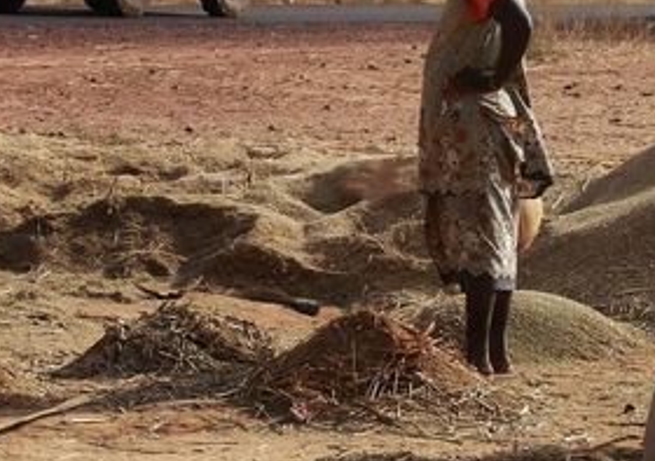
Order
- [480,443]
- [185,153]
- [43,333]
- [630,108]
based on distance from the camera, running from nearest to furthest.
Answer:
[480,443] < [43,333] < [185,153] < [630,108]

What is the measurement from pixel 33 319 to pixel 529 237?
258 cm

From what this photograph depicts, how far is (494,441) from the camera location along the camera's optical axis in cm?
677

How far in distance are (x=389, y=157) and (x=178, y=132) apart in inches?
96.3

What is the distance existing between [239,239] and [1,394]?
3.16 m

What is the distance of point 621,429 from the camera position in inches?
278

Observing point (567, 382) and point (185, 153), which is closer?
point (567, 382)

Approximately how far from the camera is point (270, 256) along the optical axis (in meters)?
10.3

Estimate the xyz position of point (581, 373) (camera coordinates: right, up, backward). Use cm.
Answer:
(83, -47, -797)

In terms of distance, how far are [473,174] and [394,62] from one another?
40.4 feet

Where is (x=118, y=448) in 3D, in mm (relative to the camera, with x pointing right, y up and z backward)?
(-576, -598, -6617)

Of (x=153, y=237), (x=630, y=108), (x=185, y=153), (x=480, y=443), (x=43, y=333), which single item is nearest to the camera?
(x=480, y=443)

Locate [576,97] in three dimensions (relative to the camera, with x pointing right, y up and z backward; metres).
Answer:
(1.70, 0.91, -16.42)

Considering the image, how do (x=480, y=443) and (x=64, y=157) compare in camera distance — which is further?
(x=64, y=157)

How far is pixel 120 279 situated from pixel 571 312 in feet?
8.84

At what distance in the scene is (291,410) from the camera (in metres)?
7.04

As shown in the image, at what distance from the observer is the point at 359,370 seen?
7166mm

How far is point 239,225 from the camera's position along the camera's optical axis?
35.8 feet

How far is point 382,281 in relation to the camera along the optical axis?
10080 millimetres

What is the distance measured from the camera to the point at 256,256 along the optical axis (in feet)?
33.7

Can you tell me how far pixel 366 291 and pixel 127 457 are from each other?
3.63 meters

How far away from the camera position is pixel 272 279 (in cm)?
1019

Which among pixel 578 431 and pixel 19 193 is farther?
pixel 19 193
